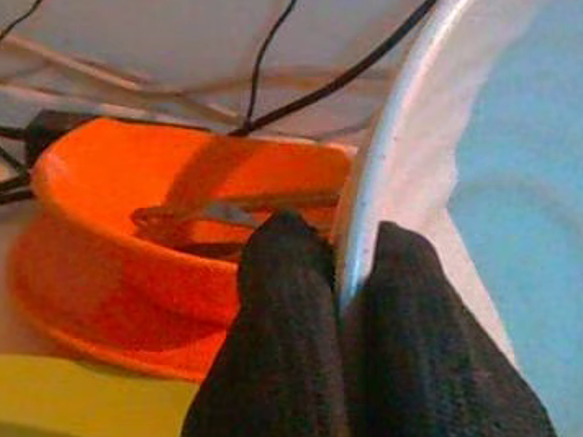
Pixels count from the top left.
(1) Range to the surface at x=28, y=238?
Solution: About 33.3 cm from the camera.
(2) I'd like to know which is nearer the camera: the surface at x=63, y=324 or the surface at x=264, y=321.
Solution: The surface at x=264, y=321, by the look of it.
(3) Tell me how far into the scene the surface at x=460, y=387 sits, measured from the camera.
Solution: 6.3 cm.
(4) Who's farther from the camera here, the surface at x=370, y=329 or the surface at x=148, y=352?
Solution: The surface at x=148, y=352 is the more distant one.
